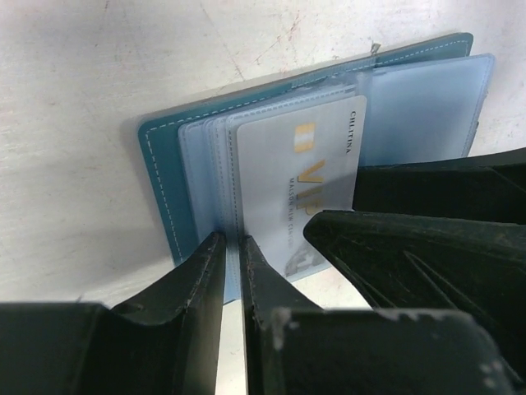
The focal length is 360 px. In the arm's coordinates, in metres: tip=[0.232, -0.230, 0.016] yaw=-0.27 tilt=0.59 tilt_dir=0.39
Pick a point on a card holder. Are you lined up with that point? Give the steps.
Card holder: pixel (159, 143)
Going straight down, the gripper lands at: (221, 229)
Gap right in the picture ≈ -0.022 m
Gap up in the picture ≈ 0.045 m
Picture right, in the arm's axes = (cos(yaw), sin(yaw)) = (cos(-0.27), sin(-0.27)) = (0.964, -0.267)
Picture up, in the arm's axes = (-sin(yaw), cos(yaw)) = (0.267, 0.964)
Move = gap right · picture right + gap up · picture up = -0.022 · (0.964, -0.267) + 0.045 · (0.267, 0.964) = (-0.009, 0.049) m
New position = tip + move = (0.232, -0.230) + (-0.009, 0.049) = (0.223, -0.181) m
Distance to move = √((-0.009)² + 0.049²) = 0.050 m
Lined up (within 0.02 m)? 0.050 ≥ 0.02, so no
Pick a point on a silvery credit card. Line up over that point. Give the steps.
Silvery credit card: pixel (297, 146)
Going straight down, the gripper lands at: (221, 229)
Gap right in the picture ≈ 0.028 m
Gap up in the picture ≈ 0.039 m
Picture right, in the arm's axes = (cos(yaw), sin(yaw)) = (cos(-0.27), sin(-0.27)) = (0.964, -0.267)
Picture up, in the arm's axes = (-sin(yaw), cos(yaw)) = (0.267, 0.964)
Move = gap right · picture right + gap up · picture up = 0.028 · (0.964, -0.267) + 0.039 · (0.267, 0.964) = (0.037, 0.030) m
New position = tip + move = (0.232, -0.230) + (0.037, 0.030) = (0.269, -0.200) m
Distance to move = √(0.037² + 0.030²) = 0.048 m
Lined up already (within 0.02 m)? 0.048 ≥ 0.02, so no
